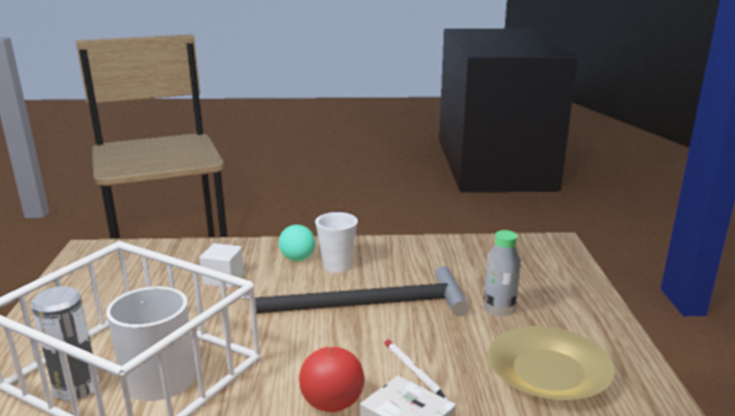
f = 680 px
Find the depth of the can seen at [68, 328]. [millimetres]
787 mm.
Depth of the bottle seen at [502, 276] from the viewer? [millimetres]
971 mm.
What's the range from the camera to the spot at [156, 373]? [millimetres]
811 mm.
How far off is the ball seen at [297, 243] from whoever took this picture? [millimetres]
1128 mm.
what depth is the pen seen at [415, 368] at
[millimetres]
866 mm.
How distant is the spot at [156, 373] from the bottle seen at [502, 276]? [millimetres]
482 mm.
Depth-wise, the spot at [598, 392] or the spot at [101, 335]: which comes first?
The spot at [598, 392].
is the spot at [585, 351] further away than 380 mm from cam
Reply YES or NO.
YES.
